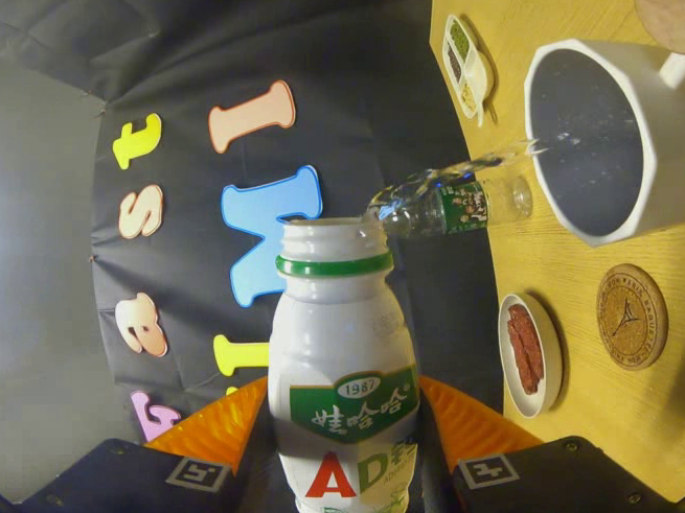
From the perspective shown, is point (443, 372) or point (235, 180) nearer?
point (443, 372)

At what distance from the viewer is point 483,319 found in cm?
70.4

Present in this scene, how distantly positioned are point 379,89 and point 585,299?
2.481 ft

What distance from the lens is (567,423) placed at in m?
0.329

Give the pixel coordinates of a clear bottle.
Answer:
(455, 203)

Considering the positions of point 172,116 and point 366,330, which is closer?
point 366,330

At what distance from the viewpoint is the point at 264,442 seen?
99mm

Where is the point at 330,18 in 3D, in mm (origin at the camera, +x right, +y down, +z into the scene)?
(-38, -795, 767)

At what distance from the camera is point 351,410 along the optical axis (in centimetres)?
9.6

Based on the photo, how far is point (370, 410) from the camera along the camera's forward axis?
97 millimetres

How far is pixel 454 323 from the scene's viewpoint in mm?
719

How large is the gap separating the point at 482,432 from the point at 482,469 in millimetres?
28

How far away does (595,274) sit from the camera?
10.67 inches

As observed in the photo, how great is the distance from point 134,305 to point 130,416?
0.510 metres

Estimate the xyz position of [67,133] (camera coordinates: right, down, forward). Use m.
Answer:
(-1.115, -0.549, 0.954)

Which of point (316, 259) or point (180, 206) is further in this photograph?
point (180, 206)

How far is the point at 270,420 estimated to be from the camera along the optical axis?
0.110m

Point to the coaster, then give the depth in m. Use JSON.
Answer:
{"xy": [631, 316], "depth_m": 0.190}

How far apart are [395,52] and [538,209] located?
69.2cm

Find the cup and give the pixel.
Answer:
(643, 140)
